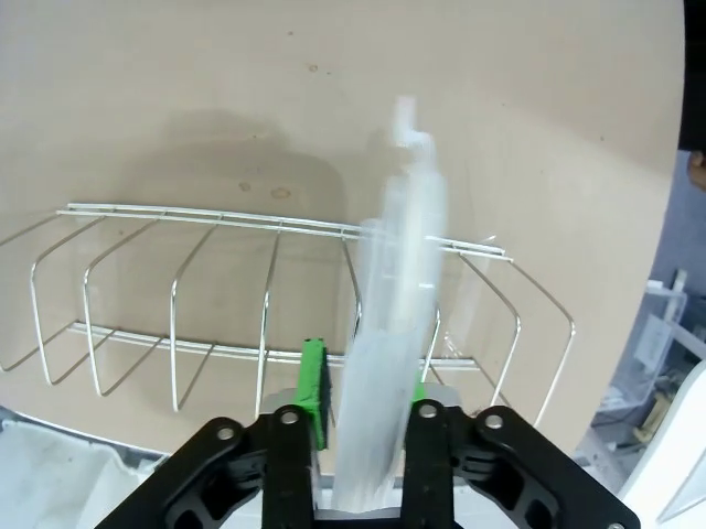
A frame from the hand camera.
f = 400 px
What's the camera depth reading for the spot at pixel (x=525, y=219)? Give it in cm. Leave out the unit.

25.8

Which of the spot at pixel (x=563, y=490) or the spot at pixel (x=141, y=119) is the shorter distance from the camera?

spot at pixel (x=563, y=490)

Tell me the distance from the camera to the spot at pixel (x=553, y=366). Give it in cm. Leave out the unit.

30.2

